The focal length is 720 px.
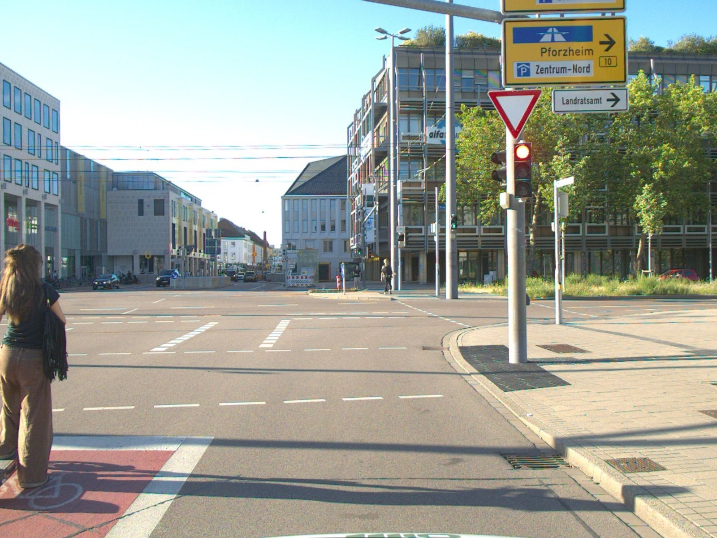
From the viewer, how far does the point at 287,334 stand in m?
15.9

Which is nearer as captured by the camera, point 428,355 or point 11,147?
point 428,355

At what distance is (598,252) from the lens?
237ft

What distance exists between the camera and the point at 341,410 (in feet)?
25.5

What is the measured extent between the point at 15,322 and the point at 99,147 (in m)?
30.2

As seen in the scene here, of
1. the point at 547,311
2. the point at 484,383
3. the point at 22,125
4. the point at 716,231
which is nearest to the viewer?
the point at 484,383

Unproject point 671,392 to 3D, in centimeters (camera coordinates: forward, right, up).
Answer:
(818, 355, -134)

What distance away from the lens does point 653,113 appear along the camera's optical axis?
68.1 metres

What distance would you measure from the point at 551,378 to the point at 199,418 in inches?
188

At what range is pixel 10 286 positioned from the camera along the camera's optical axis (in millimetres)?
4903

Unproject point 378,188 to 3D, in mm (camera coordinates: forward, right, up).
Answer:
(74560, 2099, 7910)

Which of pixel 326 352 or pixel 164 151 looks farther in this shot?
pixel 164 151

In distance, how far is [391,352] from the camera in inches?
513

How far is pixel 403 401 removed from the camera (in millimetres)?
8134

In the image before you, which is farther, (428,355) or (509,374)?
(428,355)

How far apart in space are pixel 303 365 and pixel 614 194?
52741 mm

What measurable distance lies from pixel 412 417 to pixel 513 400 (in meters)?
1.52

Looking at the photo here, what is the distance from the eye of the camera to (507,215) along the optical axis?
219 ft

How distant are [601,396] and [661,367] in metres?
2.31

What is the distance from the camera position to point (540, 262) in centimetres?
7152

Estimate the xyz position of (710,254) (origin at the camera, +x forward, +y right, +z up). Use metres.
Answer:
(72.24, 35.35, 1.39)

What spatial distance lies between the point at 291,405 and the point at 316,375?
2086 millimetres

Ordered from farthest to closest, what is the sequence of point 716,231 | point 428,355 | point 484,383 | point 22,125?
point 22,125 > point 716,231 > point 428,355 > point 484,383
